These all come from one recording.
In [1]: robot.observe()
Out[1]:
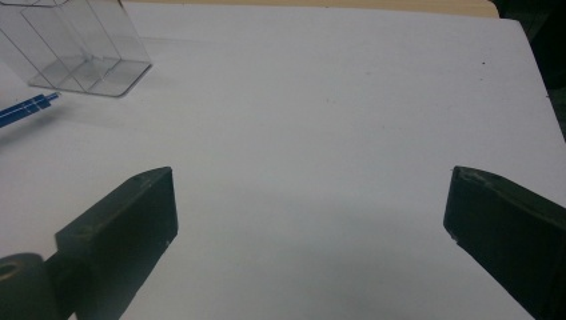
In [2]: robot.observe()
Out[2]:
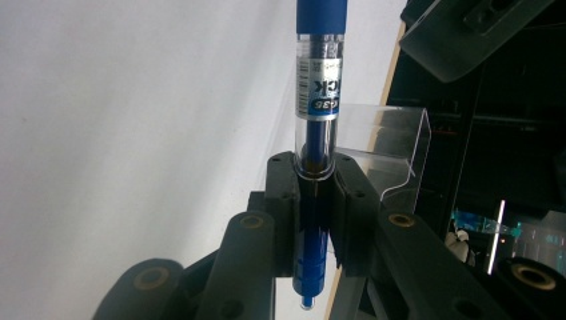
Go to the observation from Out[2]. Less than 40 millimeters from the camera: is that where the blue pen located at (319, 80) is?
No
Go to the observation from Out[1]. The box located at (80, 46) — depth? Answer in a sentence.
The camera sees the box located at (80, 46) at a depth of 235 millimeters.
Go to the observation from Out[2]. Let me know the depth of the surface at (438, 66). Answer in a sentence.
The z-distance from the camera to the surface at (438, 66) is 93 millimeters.
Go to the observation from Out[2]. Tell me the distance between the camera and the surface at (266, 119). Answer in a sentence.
The surface at (266, 119) sits 224 millimeters from the camera.
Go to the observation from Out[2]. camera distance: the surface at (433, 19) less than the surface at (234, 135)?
Yes
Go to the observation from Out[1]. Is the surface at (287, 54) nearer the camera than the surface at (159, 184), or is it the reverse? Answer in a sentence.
From the camera's viewpoint, the closer of the surface at (287, 54) and the surface at (159, 184) is the surface at (159, 184).
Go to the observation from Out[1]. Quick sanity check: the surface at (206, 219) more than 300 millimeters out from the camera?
No
